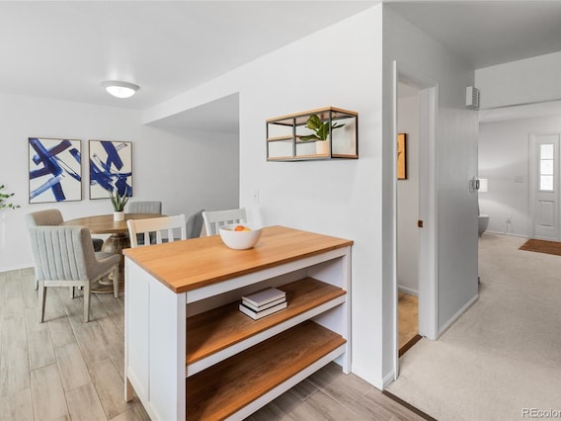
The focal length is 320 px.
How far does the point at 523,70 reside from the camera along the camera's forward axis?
10.1ft

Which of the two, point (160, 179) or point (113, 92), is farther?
point (160, 179)

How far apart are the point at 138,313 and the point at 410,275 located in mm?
3033

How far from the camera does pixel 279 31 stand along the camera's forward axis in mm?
2402

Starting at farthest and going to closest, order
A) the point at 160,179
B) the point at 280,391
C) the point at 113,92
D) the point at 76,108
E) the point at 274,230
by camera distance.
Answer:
the point at 160,179
the point at 76,108
the point at 113,92
the point at 274,230
the point at 280,391

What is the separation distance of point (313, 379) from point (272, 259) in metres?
0.96

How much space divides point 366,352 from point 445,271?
1.14m

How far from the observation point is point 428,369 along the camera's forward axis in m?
2.27

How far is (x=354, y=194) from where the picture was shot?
2183mm

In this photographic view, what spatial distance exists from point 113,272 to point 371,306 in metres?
2.71

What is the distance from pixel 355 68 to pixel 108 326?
286 cm

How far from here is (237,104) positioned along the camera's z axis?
3.75 meters

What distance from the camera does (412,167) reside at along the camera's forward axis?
369 centimetres

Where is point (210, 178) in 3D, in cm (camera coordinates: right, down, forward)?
(-139, -64, 636)

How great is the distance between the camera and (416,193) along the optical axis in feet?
11.9

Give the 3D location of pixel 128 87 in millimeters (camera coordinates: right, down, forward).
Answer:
(-1716, -1388, 3581)

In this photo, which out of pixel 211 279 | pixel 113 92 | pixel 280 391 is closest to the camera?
pixel 211 279

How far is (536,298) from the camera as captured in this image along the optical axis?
11.6 feet

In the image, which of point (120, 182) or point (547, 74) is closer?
point (547, 74)

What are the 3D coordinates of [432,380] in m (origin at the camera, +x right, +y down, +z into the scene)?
(0.99, 1.11, 2.14)

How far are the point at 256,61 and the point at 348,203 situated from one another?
1652 millimetres

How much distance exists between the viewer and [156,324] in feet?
4.97
